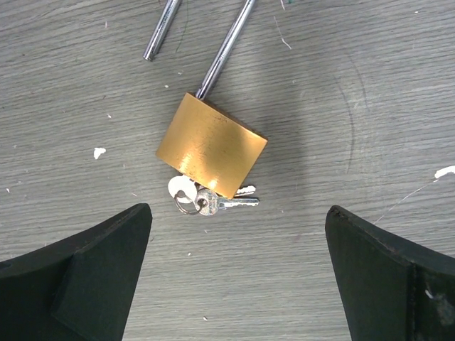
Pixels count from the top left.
The padlock at [212, 145] lies ahead of the gripper tips, along the gripper axis, by 4.9 cm.
Relative to the gripper, the spare keys at [208, 202] is on the left.
Relative to the jaws, the side-to-side position of the padlock at [212, 145] is 1.4 cm left.
Along the gripper's pointing direction, the spare keys at [208, 202] lies ahead of the fingertips by 3.9 cm.
